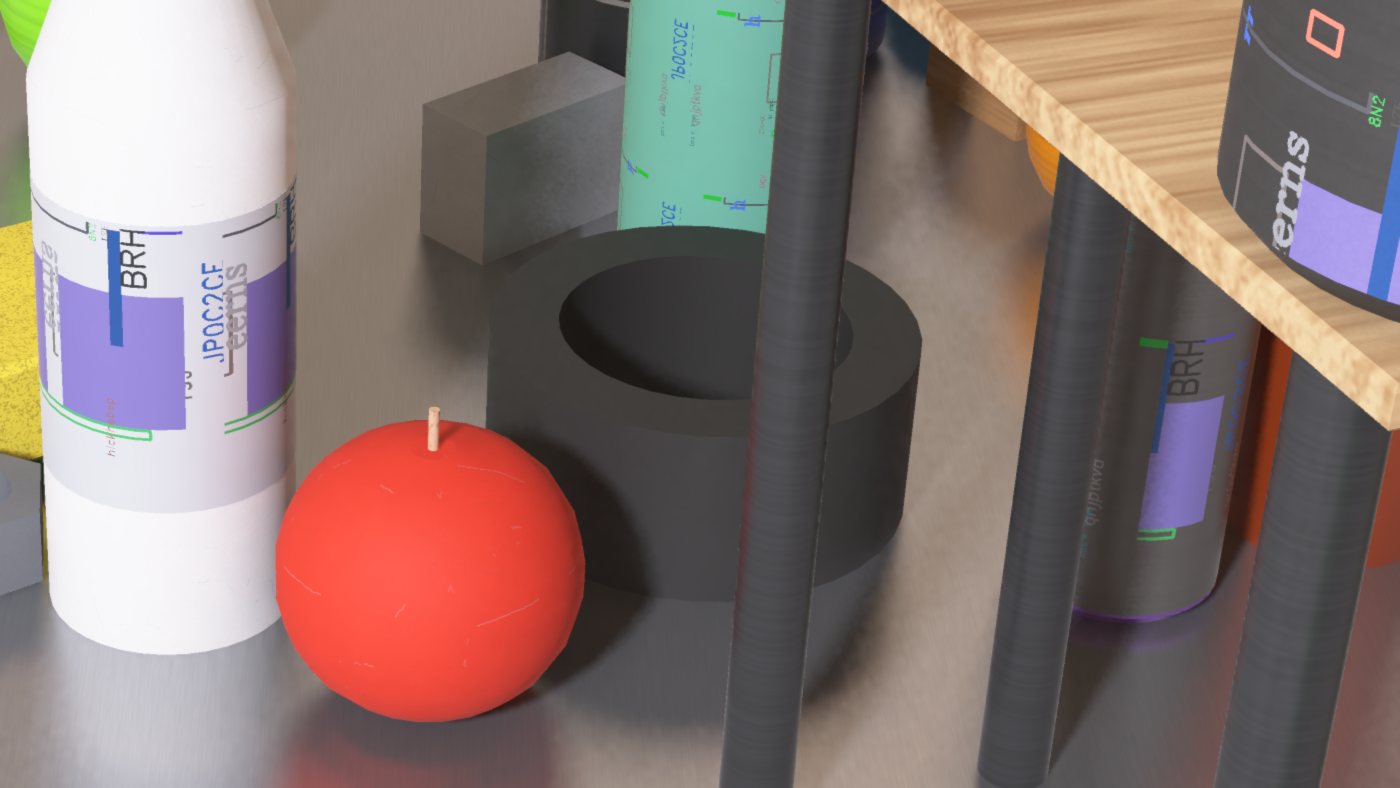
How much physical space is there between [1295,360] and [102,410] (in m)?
0.34

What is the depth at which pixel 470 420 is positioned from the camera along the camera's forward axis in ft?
2.82

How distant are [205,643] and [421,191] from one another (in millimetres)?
226

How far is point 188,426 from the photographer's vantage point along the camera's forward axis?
72.7cm

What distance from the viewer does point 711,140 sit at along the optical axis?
875mm

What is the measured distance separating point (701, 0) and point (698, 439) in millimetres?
146

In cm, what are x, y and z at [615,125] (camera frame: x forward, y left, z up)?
(95.8, 2.6, 8.1)

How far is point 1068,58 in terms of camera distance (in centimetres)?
53.9

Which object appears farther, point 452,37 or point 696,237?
point 452,37

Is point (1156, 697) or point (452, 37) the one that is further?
point (452, 37)

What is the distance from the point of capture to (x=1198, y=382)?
0.76 m

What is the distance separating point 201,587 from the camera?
2.462 ft

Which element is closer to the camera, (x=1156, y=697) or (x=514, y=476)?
(x=514, y=476)

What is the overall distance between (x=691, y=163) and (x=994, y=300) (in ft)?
0.37

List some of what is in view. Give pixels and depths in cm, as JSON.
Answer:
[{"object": "block", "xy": [522, 157], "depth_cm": 93.2}]

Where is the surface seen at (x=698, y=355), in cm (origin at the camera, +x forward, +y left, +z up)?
(86.4, 0.0, 1.0)

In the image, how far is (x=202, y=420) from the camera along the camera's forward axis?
0.73 meters

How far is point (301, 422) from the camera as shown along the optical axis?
2.802ft
